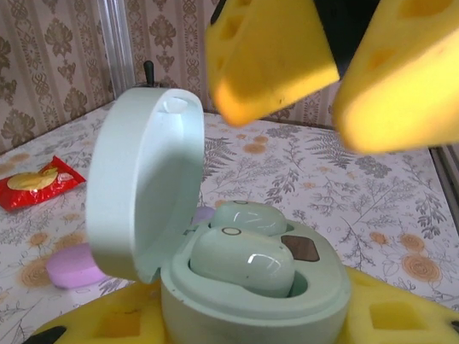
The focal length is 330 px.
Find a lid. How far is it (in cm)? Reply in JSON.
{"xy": [120, 213], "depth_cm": 5.0}
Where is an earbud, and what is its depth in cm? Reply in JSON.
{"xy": [246, 259], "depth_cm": 6.2}
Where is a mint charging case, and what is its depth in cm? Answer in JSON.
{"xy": [130, 177], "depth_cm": 5.1}
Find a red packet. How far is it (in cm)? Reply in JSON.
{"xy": [23, 189], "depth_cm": 43.0}
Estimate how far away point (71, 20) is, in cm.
67.0
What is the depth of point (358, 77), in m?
0.07
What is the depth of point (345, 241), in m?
0.39
